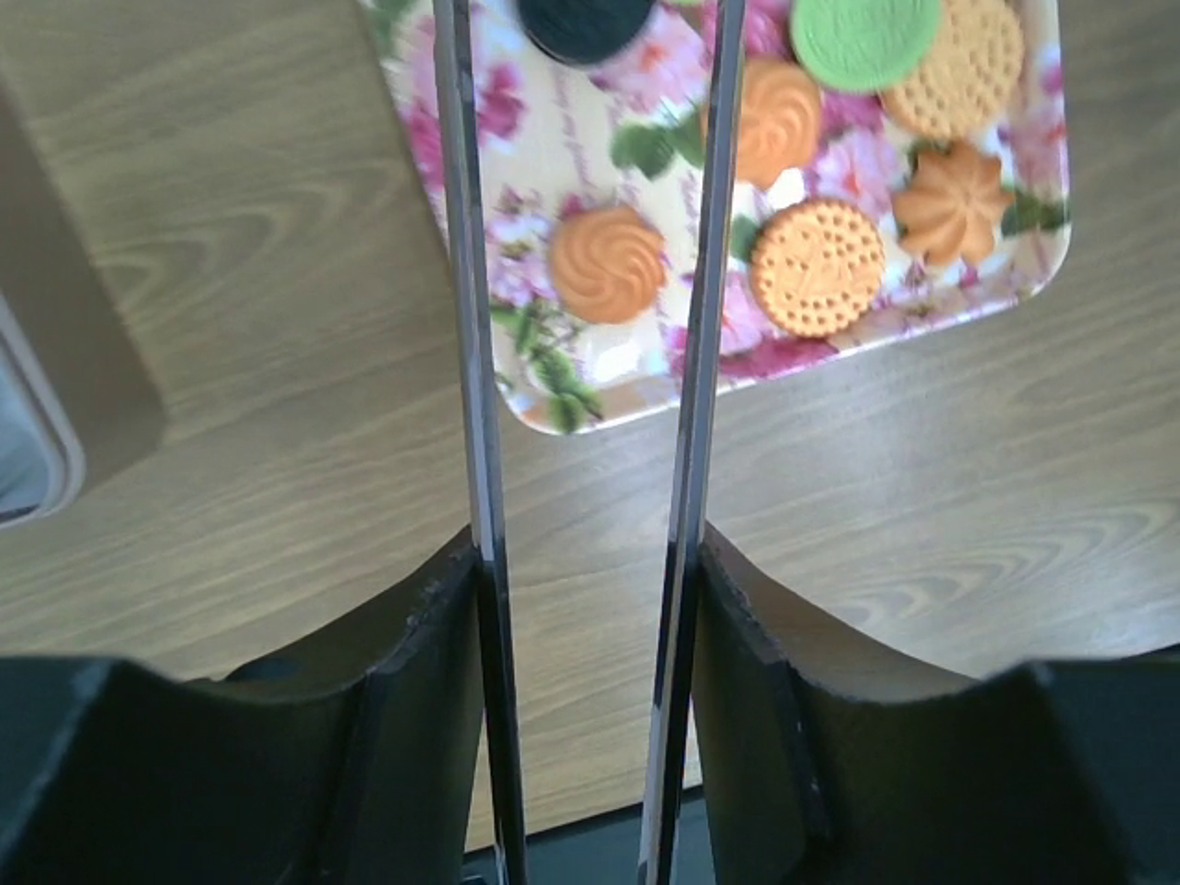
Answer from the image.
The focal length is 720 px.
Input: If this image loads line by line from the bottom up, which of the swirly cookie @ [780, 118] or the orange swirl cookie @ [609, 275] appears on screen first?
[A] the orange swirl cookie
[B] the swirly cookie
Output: A
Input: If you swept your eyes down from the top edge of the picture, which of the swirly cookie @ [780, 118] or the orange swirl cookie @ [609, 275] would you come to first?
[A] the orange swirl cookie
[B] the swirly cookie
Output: B
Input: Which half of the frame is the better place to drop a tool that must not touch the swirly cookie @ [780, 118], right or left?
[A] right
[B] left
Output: B
